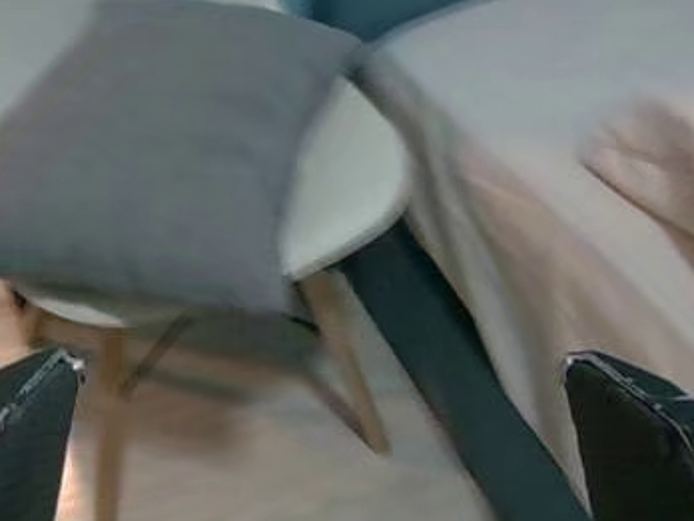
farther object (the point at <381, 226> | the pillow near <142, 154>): point at <381, 226>
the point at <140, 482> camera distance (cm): 94.7
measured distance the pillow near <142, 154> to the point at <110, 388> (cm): 26.5
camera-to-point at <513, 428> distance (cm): 81.1
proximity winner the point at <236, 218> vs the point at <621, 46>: point at <236, 218>
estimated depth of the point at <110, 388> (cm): 75.4
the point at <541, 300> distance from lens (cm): 71.0
